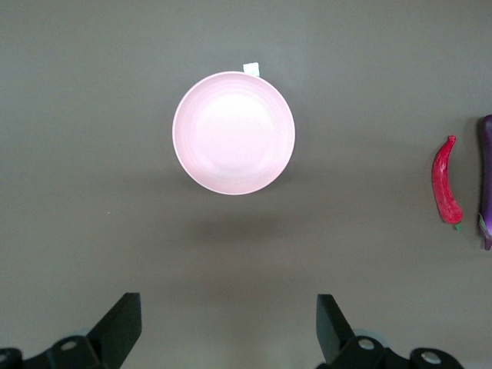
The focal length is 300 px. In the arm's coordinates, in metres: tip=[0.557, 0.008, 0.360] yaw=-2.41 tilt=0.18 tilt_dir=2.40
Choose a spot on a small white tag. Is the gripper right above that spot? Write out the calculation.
Small white tag: pixel (251, 68)
Going straight down, the gripper lands at: (238, 168)
Gap right in the image ≈ 0.027 m
Gap up in the image ≈ 0.163 m
Image right, in the arm's axes = (cos(yaw), sin(yaw)) = (cos(-2.41), sin(-2.41)) = (-0.744, -0.668)
Image up, in the arm's axes = (-sin(yaw), cos(yaw)) = (0.668, -0.744)
Move = gap right * image right + gap up * image up = 0.027 * (-0.744, -0.668) + 0.163 * (0.668, -0.744) = (0.089, -0.139) m
New position = tip + move = (0.557, 0.008) + (0.089, -0.139) = (0.646, -0.131) m
Length of the move = sqrt(0.089^2 + (-0.139)^2) = 0.165 m
Lined up (within 0.02 m)? 0.165 >= 0.02, so no
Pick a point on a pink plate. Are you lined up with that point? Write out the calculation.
Pink plate: pixel (234, 131)
Going straight down, the gripper lands at: (238, 168)
Gap right in the image ≈ -0.003 m
Gap up in the image ≈ 0.064 m
Image right, in the arm's axes = (cos(yaw), sin(yaw)) = (cos(-2.41), sin(-2.41)) = (-0.744, -0.668)
Image up, in the arm's axes = (-sin(yaw), cos(yaw)) = (0.668, -0.744)
Move = gap right * image right + gap up * image up = -0.003 * (-0.744, -0.668) + 0.064 * (0.668, -0.744) = (0.045, -0.046) m
New position = tip + move = (0.557, 0.008) + (0.045, -0.046) = (0.602, -0.038) m
Length of the move = sqrt(0.045^2 + (-0.046)^2) = 0.064 m
Lined up (within 0.02 m)? 0.064 >= 0.02, so no
